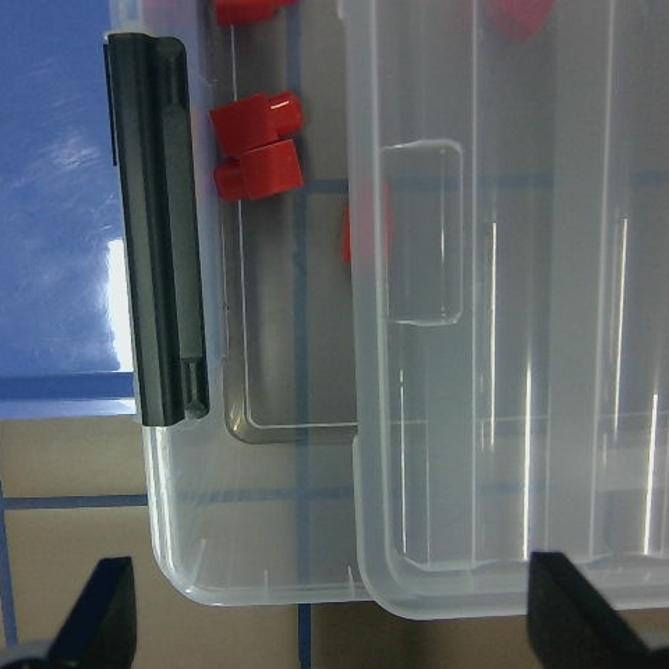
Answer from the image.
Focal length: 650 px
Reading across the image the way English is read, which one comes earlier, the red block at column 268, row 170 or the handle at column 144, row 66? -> The handle
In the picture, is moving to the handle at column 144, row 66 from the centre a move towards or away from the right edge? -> Away from
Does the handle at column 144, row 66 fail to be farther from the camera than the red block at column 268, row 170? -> Yes
